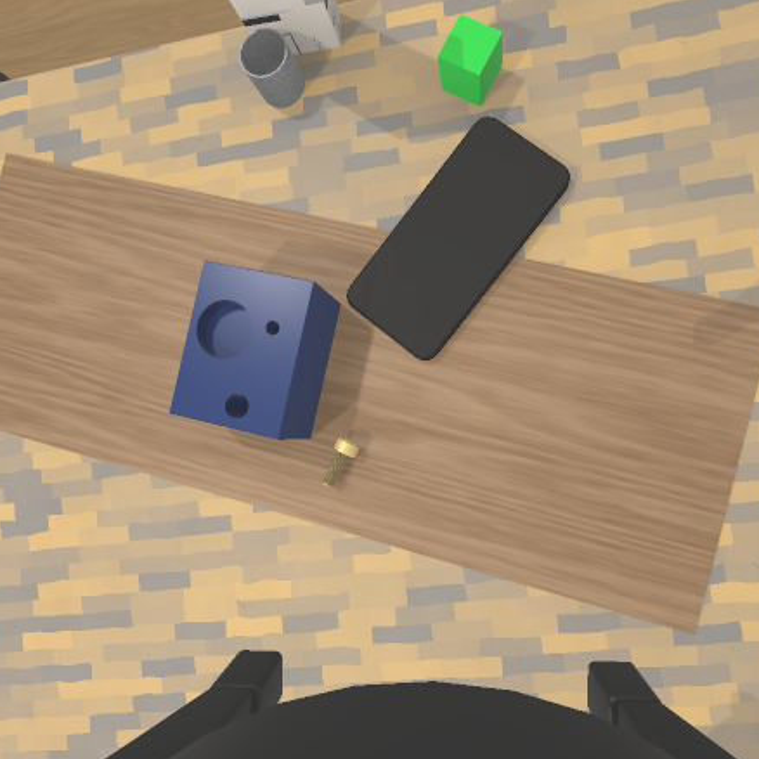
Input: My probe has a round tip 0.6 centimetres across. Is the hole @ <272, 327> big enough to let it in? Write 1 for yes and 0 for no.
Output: 1
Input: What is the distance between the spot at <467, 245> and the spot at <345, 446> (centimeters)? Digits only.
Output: 15.0
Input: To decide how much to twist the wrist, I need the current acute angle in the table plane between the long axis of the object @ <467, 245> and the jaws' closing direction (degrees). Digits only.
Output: 53
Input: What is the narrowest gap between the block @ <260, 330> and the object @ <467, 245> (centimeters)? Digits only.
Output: 0.6
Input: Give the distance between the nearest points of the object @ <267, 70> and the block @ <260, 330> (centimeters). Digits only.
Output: 12.7
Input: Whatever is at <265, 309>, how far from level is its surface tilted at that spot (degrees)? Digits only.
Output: 0
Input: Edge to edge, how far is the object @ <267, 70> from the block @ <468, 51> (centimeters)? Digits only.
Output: 9.7
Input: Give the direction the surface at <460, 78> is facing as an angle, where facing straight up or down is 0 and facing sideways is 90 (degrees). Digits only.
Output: 90
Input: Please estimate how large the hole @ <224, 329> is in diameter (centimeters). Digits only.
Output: 3.5
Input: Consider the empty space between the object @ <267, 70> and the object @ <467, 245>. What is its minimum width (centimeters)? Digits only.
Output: 11.6
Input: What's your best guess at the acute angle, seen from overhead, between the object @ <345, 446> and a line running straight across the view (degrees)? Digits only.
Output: 61
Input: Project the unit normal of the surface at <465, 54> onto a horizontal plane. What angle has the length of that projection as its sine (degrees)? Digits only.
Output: 0
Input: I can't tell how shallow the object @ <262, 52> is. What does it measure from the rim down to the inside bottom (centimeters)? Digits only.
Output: 2.8
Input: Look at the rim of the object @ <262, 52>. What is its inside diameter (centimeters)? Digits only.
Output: 3.0
